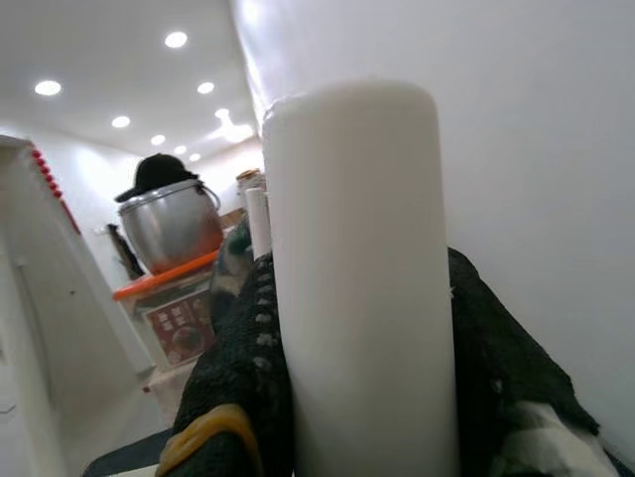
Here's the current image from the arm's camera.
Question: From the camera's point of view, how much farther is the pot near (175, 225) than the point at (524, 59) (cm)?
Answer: 81.6

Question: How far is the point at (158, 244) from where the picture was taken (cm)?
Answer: 114.4

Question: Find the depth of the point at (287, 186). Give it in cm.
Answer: 6.1

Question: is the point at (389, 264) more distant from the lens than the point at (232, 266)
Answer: No

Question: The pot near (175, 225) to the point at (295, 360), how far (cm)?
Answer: 115.3

